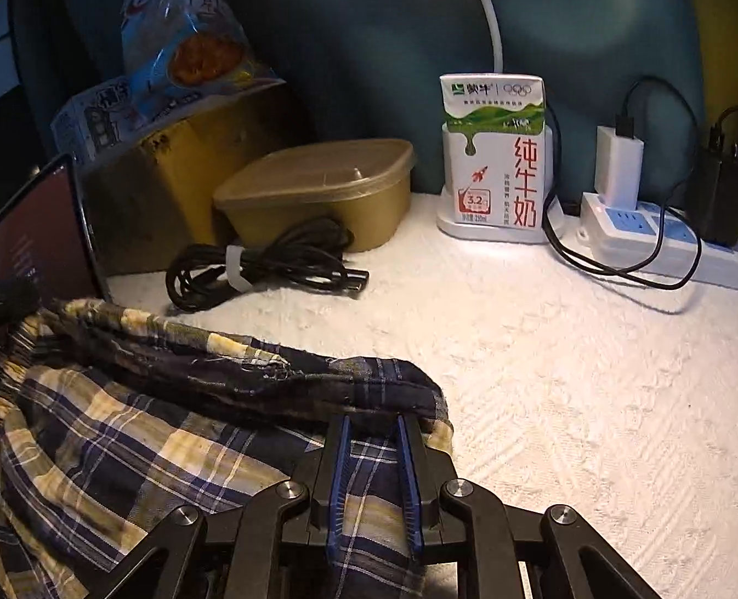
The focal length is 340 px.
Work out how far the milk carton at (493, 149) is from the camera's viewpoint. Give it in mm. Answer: 188
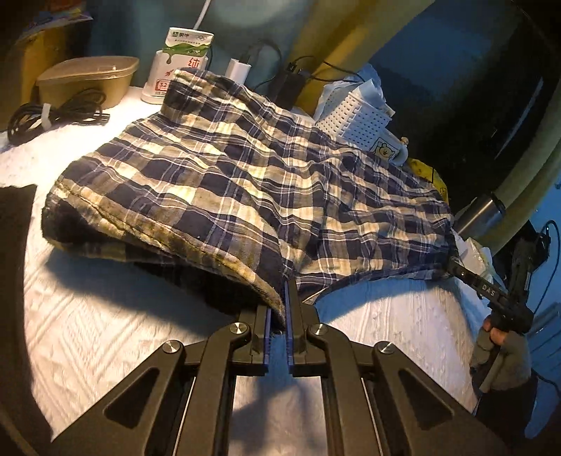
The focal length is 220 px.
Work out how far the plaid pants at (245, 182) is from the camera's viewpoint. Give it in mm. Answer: 163
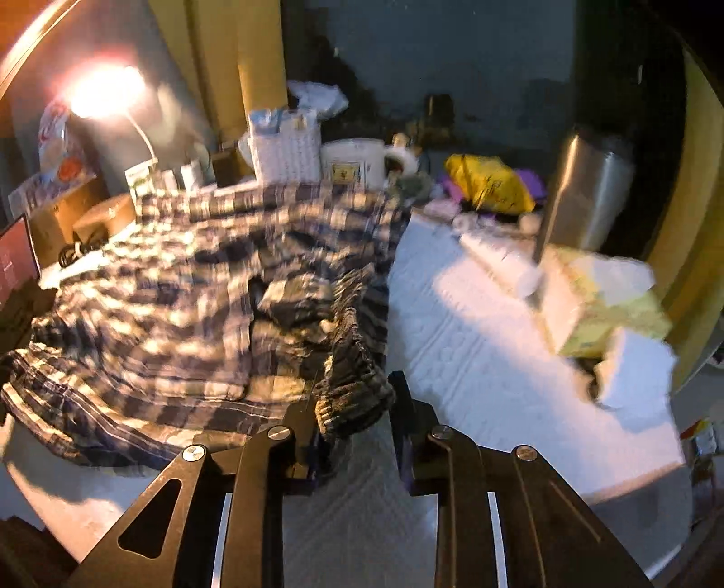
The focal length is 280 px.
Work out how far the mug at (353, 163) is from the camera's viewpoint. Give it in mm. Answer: 346
